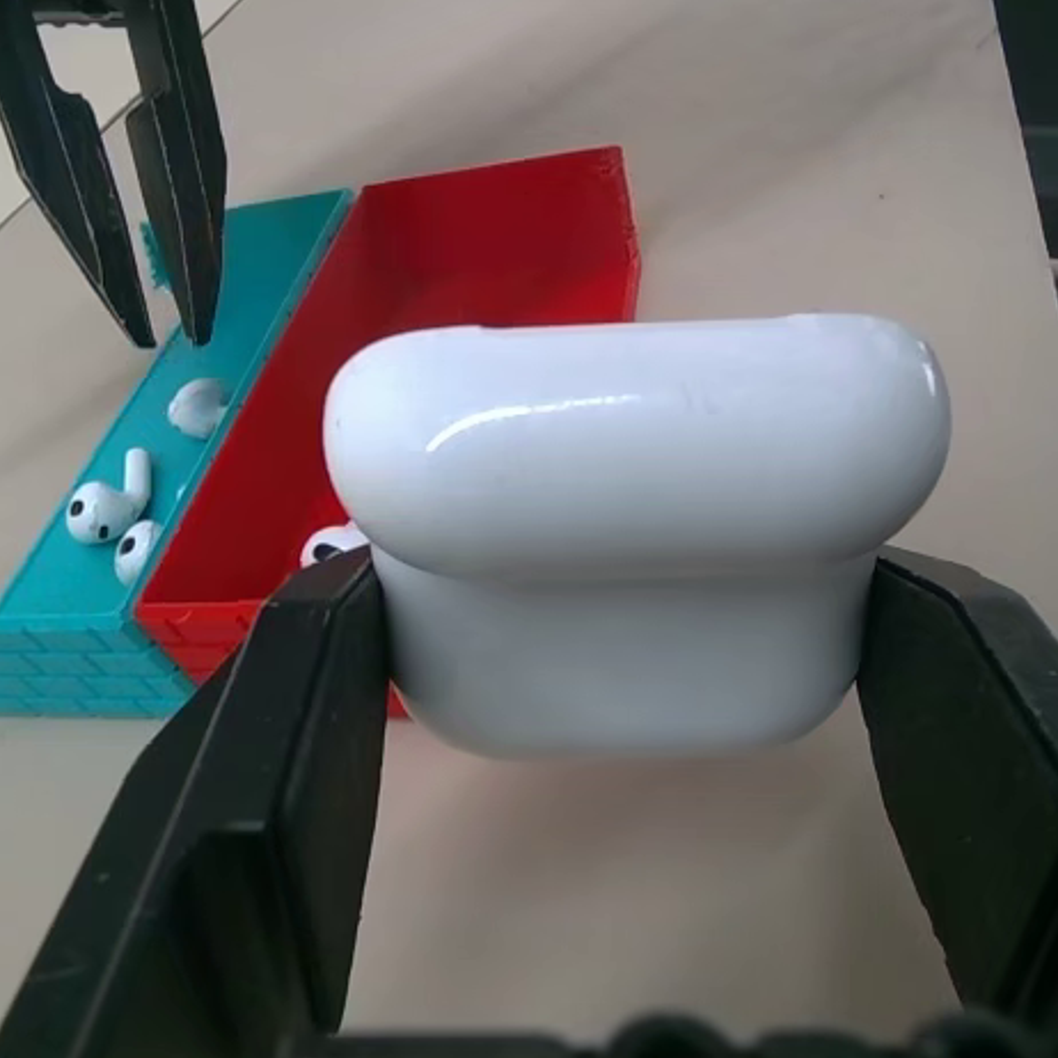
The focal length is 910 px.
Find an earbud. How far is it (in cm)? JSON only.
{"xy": [101, 511], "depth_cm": 20.2}
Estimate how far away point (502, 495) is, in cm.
7.4
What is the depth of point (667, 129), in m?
0.282
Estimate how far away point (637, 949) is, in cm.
11.6
